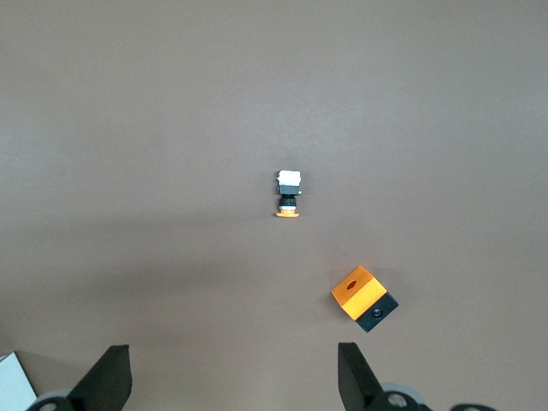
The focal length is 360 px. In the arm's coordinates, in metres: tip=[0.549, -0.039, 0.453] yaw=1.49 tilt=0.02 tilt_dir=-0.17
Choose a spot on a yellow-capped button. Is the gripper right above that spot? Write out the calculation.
Yellow-capped button: pixel (286, 193)
Spot straight below the gripper: (249, 220)
Error right in the picture ≈ 0.063 m
Error up in the picture ≈ 0.047 m
Picture right, in the arm's axes = (cos(yaw), sin(yaw)) = (cos(1.49), sin(1.49)) = (0.081, 0.997)
Picture up, in the arm's axes = (-sin(yaw), cos(yaw)) = (-0.997, 0.081)
Move = error right × picture right + error up × picture up = 0.063 × (0.081, 0.997) + 0.047 × (-0.997, 0.081) = (-0.042, 0.067) m
Target = tip + move = (0.549, -0.039) + (-0.042, 0.067) = (0.507, 0.028) m
Distance to move = √((-0.042)² + 0.067²) = 0.079 m
Lined up (within 0.02 m)? 0.079 ≥ 0.02, so no
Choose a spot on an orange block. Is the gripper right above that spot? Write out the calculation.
Orange block: pixel (363, 294)
Spot straight below the gripper: (249, 220)
Error right in the picture ≈ 0.182 m
Error up in the picture ≈ -0.111 m
Picture right, in the arm's axes = (cos(yaw), sin(yaw)) = (cos(1.49), sin(1.49)) = (0.081, 0.997)
Picture up, in the arm's axes = (-sin(yaw), cos(yaw)) = (-0.997, 0.081)
Move = error right × picture right + error up × picture up = 0.182 × (0.081, 0.997) + (-0.111) × (-0.997, 0.081) = (0.125, 0.172) m
Target = tip + move = (0.549, -0.039) + (0.125, 0.172) = (0.674, 0.133) m
Distance to move = √(0.125² + 0.172²) = 0.213 m
Lined up (within 0.02 m)? 0.213 ≥ 0.02, so no
